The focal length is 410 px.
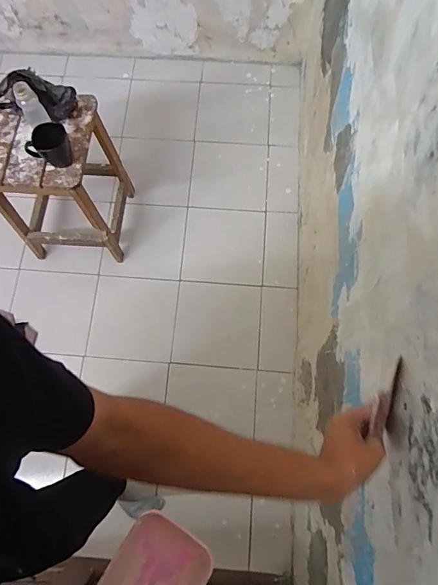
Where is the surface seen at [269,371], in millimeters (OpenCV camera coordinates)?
(168, 269, 1412)

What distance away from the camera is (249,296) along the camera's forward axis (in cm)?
149.2

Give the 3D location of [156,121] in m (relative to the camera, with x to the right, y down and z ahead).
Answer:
(-0.269, -0.723, 1.733)

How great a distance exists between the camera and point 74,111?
1.106 m

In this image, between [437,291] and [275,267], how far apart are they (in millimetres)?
1029

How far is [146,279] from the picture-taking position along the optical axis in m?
1.516

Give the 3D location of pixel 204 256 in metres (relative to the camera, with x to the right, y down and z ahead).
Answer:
(-0.056, -0.135, 1.552)

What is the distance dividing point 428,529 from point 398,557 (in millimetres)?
102

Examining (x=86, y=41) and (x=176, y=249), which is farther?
(x=86, y=41)

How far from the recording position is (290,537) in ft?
4.131

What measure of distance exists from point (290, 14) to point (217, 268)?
1001 mm

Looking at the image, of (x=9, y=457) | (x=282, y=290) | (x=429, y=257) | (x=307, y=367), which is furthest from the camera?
(x=282, y=290)

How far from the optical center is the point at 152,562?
540mm

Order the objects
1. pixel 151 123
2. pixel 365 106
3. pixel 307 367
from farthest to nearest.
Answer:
pixel 151 123 → pixel 307 367 → pixel 365 106

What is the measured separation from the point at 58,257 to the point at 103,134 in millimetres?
517

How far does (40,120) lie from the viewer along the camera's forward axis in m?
1.035

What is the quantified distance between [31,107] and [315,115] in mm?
832

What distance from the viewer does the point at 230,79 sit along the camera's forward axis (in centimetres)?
177.6

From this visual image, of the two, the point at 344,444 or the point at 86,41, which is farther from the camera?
the point at 86,41

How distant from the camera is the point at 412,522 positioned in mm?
527

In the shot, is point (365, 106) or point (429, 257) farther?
point (365, 106)

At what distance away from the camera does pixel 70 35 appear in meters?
1.713

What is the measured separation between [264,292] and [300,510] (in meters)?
0.705
